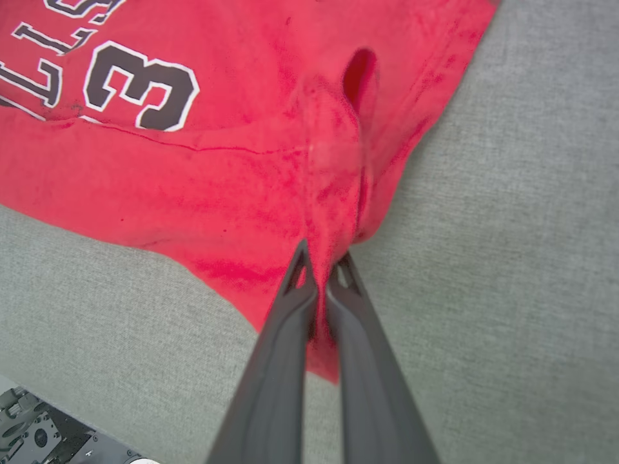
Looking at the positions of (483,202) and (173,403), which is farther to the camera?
(173,403)

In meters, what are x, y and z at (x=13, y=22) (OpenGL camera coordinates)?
(-0.213, 0.150, -0.214)

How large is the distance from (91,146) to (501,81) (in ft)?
0.72

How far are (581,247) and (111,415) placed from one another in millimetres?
262

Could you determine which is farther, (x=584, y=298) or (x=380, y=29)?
(x=380, y=29)

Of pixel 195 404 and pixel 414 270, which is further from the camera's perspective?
pixel 195 404

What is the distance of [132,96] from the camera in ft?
0.60

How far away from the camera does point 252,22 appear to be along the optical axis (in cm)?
16.9

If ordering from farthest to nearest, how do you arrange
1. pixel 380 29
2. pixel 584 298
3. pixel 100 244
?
pixel 100 244 → pixel 380 29 → pixel 584 298

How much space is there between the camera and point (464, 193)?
5.48 inches

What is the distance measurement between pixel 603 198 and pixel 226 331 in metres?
0.18

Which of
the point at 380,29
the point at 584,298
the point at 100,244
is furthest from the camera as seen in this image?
the point at 100,244

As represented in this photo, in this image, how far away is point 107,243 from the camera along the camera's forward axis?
18.6cm

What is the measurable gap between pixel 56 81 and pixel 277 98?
15.6cm

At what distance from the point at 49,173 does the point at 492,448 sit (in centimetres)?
27.6

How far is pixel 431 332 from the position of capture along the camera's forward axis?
0.14 metres

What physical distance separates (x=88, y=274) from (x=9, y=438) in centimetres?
43.0

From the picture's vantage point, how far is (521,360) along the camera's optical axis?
0.13 meters

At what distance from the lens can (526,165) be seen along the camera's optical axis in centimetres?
13.4

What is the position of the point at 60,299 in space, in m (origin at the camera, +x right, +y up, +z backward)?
(-0.155, -0.042, -0.194)

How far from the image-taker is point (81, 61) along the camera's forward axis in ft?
0.64

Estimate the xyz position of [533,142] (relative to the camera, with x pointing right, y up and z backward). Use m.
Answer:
(0.100, 0.040, -0.135)

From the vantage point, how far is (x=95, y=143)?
181mm
